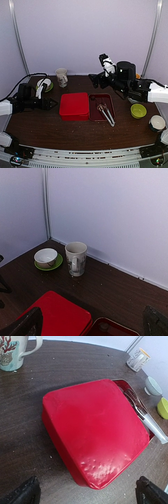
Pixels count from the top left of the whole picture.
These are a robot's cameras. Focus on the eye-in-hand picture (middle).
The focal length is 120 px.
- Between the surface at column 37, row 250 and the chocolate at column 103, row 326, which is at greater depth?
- The surface at column 37, row 250
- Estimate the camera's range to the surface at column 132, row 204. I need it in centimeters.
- Approximately 43.8cm
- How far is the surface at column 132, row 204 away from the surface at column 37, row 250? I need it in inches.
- Approximately 23.4in
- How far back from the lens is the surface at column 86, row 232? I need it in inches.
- Approximately 25.7in
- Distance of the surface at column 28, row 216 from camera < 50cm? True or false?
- False
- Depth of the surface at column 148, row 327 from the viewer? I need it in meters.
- Approximately 0.075m
